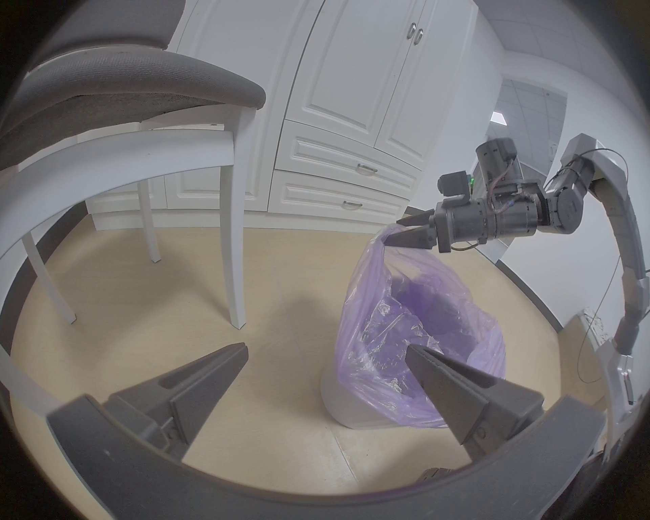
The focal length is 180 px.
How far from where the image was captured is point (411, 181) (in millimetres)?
864

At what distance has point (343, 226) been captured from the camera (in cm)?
91.5

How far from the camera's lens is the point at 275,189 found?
650mm

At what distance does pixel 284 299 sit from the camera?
1.586ft

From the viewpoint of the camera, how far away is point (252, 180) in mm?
592

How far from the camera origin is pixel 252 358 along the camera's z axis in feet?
1.083

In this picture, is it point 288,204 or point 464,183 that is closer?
point 464,183

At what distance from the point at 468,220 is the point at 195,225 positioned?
2.749 ft

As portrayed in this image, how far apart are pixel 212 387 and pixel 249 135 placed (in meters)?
0.233

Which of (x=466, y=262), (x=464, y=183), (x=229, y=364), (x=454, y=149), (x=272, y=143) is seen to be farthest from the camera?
(x=454, y=149)

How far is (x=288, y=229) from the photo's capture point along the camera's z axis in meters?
0.806

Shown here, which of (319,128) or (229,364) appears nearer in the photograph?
(229,364)

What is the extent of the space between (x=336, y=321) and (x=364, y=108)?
78.4cm

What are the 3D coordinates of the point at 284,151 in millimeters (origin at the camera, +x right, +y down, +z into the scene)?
(-147, -393, 562)

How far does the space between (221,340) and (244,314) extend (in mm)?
81

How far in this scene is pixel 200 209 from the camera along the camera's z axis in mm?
579

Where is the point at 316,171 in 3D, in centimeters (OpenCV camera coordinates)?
(-3.4, -35.7, 65.5)

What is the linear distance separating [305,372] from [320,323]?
0.461 feet

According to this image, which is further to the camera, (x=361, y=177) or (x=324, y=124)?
(x=361, y=177)

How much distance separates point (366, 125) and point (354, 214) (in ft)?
1.390

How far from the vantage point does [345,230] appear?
0.937 metres

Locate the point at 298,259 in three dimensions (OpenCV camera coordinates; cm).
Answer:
(-9.7, -0.4, 64.9)

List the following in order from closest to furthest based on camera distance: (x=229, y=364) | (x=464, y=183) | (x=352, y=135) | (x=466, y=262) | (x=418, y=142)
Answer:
(x=229, y=364) → (x=464, y=183) → (x=352, y=135) → (x=418, y=142) → (x=466, y=262)
